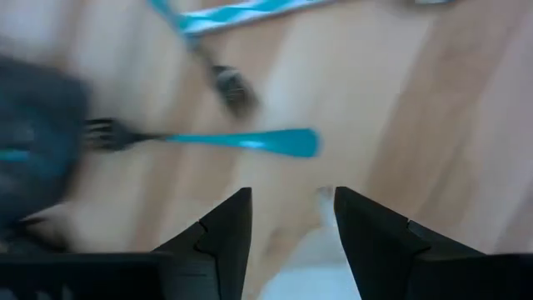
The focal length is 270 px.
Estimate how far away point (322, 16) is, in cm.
18.9
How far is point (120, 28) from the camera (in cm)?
23.3
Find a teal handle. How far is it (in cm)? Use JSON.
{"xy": [295, 142], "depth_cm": 19.7}
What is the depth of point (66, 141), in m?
0.22
